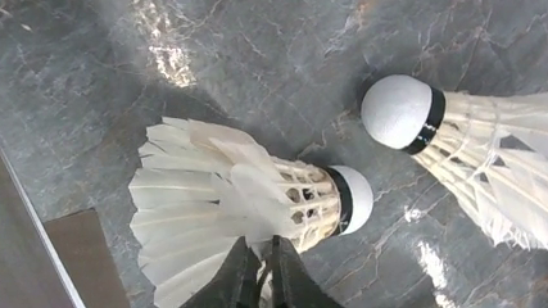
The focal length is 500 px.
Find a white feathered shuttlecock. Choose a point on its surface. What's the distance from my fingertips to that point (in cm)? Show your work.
Where the fingertips would meet: at (264, 248), depth: about 14.9 cm
White feathered shuttlecock: at (525, 196), depth: about 17.6 cm
Forward = object depth - fingertip depth = 17.6 - 14.9 = 2.7 cm
Right of the fingertips: about 9.2 cm
Down from the fingertips: about -1.4 cm
Straight-line distance = sqrt(forward^2 + right^2 + down^2) = sqrt(2.7^2 + 9.2^2 + (-1.4)^2) = 9.7 cm
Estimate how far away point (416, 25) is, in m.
0.19
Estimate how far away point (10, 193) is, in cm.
15.8
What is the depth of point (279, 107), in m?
0.18
